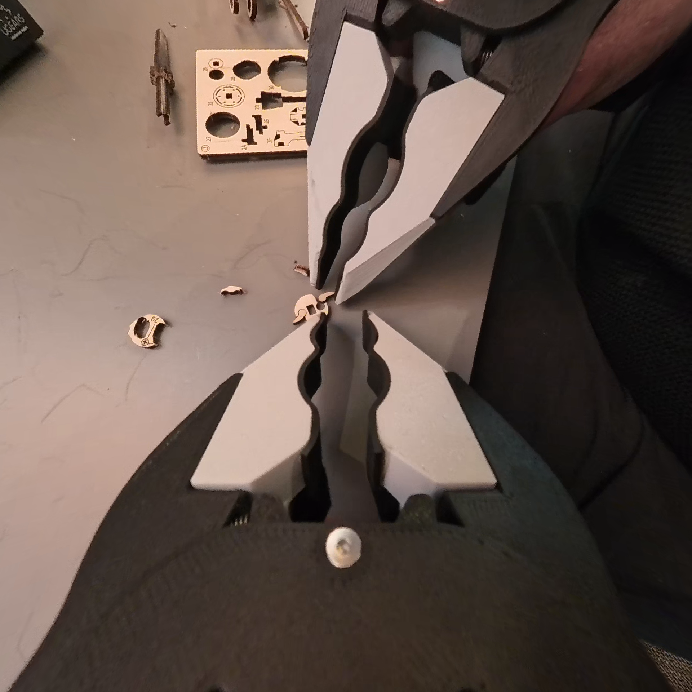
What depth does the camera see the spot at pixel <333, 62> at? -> 11.1 centimeters
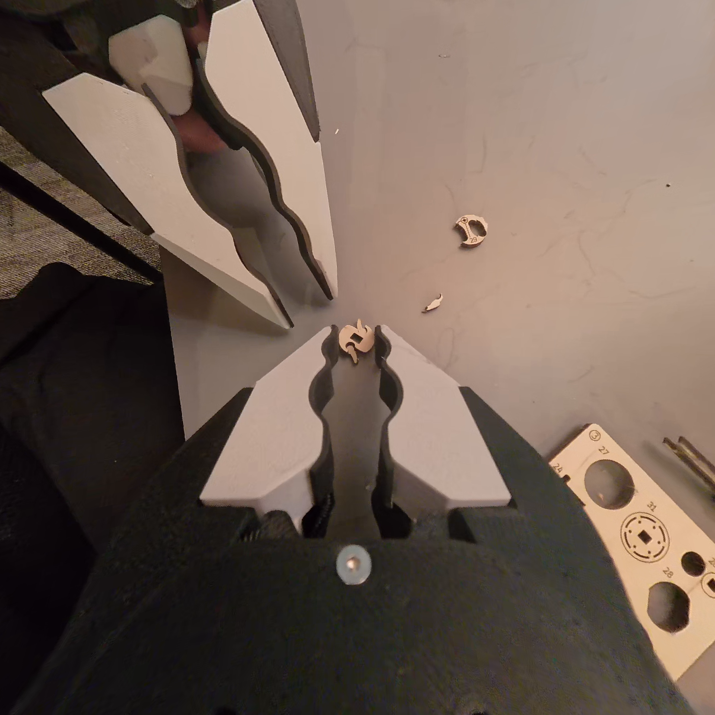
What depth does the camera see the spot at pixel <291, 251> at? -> 16.7 centimeters
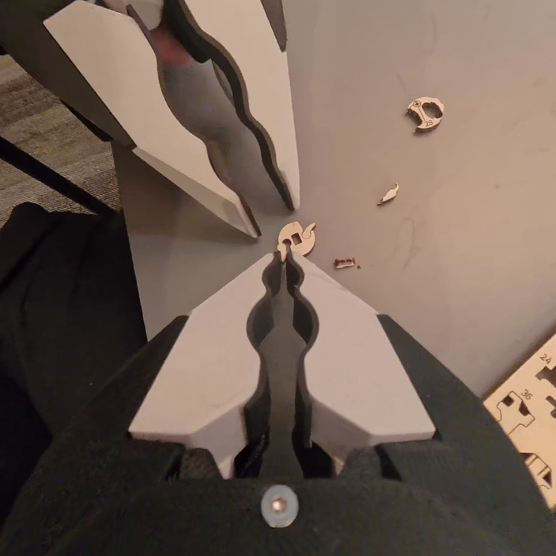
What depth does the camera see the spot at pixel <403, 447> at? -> 6.0 centimeters
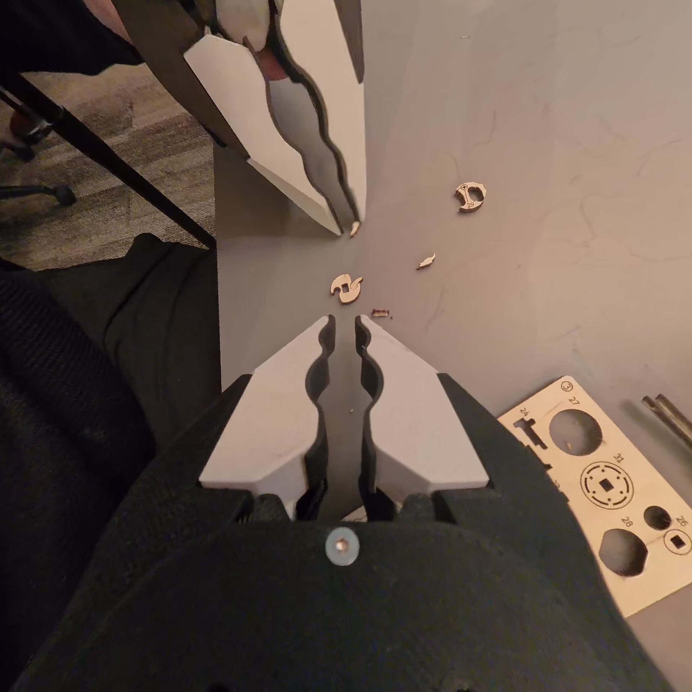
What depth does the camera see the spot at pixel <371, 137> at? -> 19.8 centimeters
